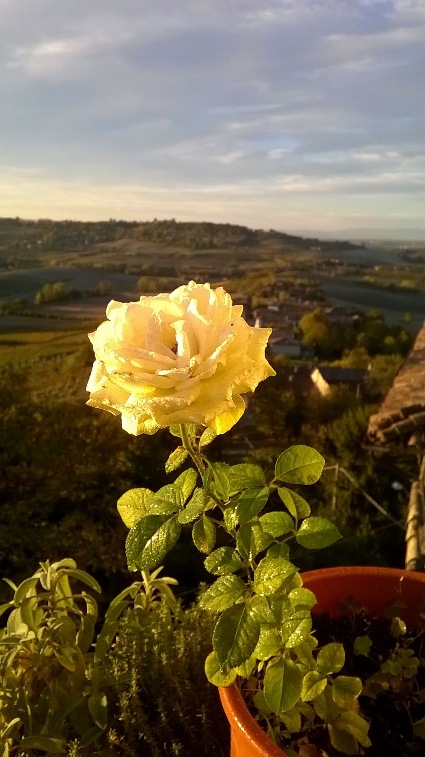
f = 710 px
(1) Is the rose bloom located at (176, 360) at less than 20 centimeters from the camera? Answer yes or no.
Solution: No.
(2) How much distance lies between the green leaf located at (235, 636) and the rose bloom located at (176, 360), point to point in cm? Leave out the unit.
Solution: 17.9
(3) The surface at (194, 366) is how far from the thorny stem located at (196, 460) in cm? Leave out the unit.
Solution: 9.0
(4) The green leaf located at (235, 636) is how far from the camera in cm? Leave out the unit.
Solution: 43.7
